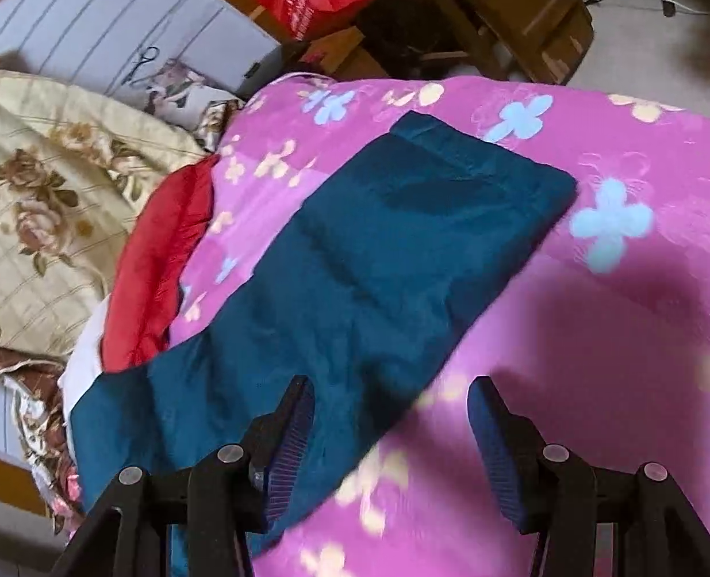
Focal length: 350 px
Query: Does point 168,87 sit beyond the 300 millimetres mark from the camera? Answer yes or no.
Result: yes
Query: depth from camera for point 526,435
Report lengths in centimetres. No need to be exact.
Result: 8
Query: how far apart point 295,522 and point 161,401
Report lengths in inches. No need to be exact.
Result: 6
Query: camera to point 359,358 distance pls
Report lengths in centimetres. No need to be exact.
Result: 18
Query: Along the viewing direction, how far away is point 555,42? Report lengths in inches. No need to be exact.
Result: 24
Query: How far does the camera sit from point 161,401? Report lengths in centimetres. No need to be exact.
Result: 25
